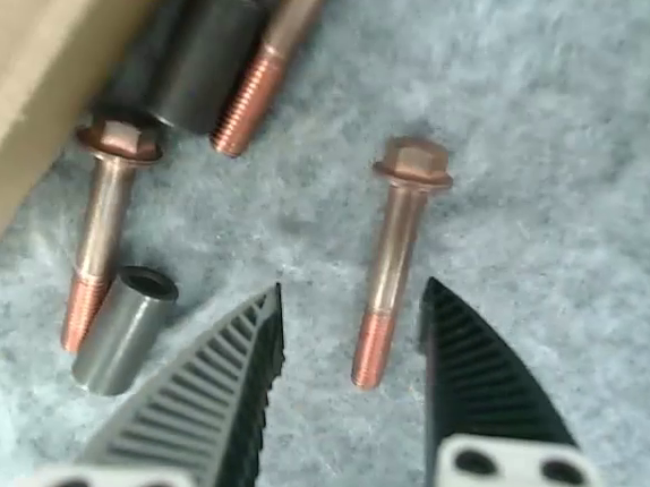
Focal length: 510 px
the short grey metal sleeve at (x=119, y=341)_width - 1.7 cm
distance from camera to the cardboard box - 9.2 cm
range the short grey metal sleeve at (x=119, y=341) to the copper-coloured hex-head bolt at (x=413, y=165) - 9.3 cm
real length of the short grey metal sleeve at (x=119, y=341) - 3.8 cm
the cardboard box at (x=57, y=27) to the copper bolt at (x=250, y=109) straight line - 4.7 cm
